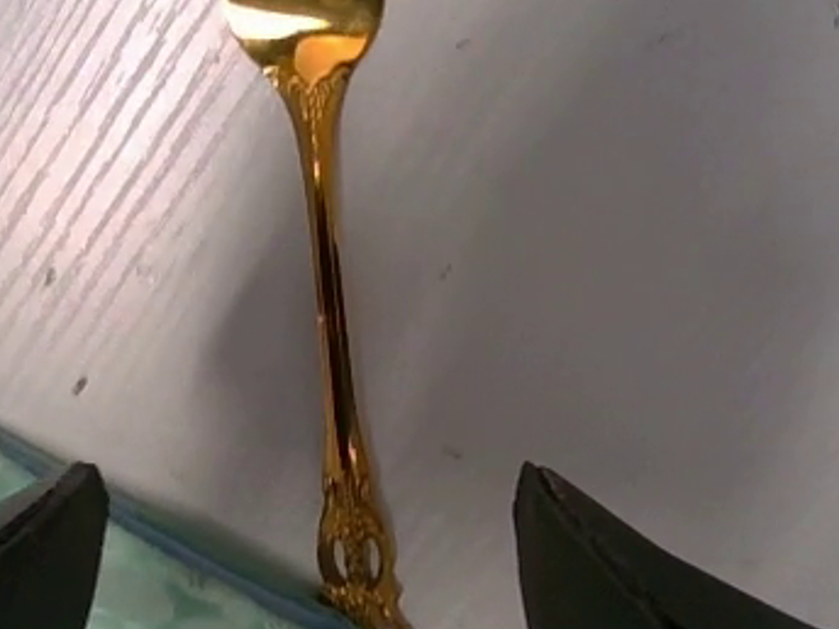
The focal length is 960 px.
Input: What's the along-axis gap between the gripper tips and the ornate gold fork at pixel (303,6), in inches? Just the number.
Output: 2.6
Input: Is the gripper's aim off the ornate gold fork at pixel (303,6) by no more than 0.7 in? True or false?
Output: False.
